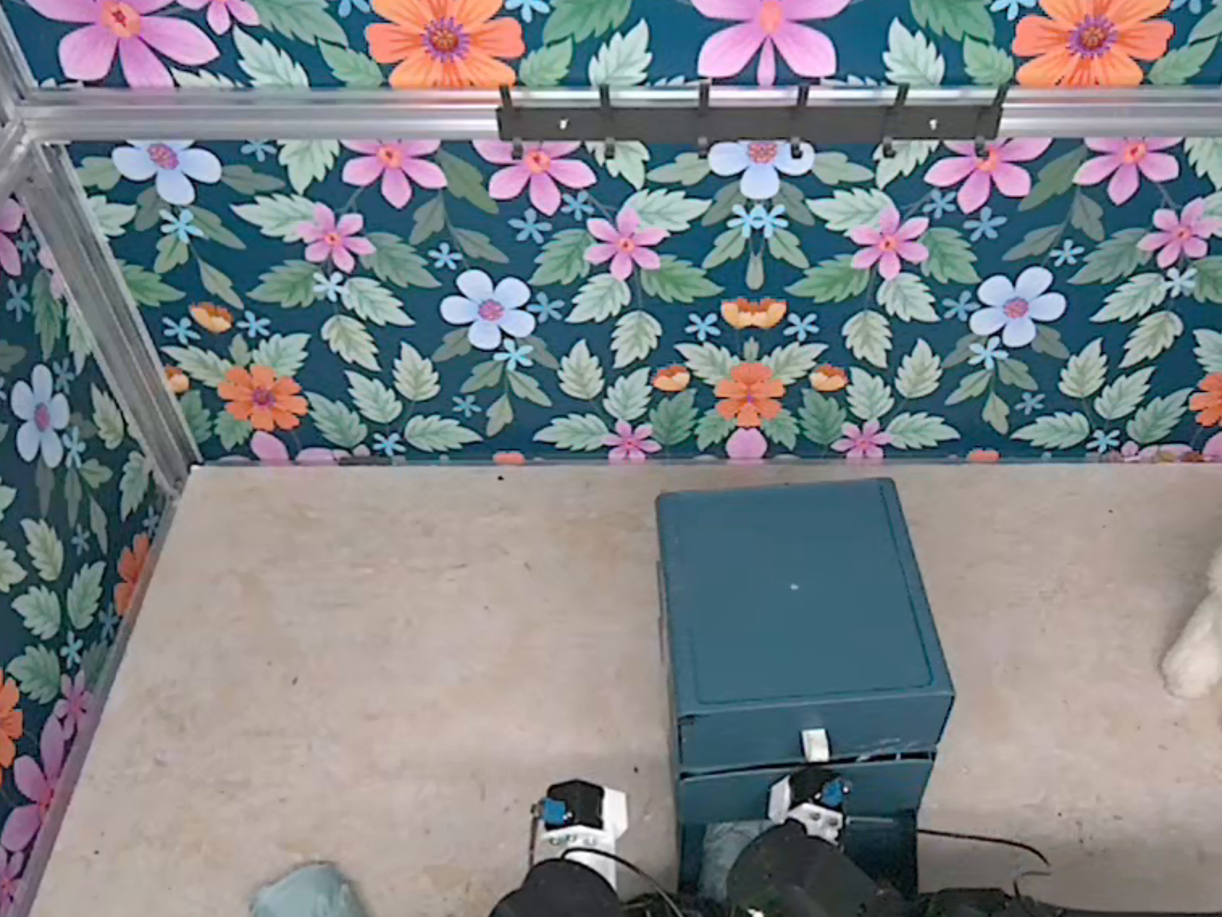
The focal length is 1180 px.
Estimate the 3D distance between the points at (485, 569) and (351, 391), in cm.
23.3
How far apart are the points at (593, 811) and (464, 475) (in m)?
0.551
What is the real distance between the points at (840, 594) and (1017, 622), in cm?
33.4
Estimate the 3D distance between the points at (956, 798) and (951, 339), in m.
0.445
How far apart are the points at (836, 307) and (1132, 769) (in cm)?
49.4
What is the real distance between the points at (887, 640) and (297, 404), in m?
0.694
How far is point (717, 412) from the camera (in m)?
1.215
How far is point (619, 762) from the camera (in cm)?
100.7
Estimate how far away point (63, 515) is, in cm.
107.4
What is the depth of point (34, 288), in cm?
101.8
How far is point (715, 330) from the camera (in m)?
1.136
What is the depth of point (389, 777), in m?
1.003
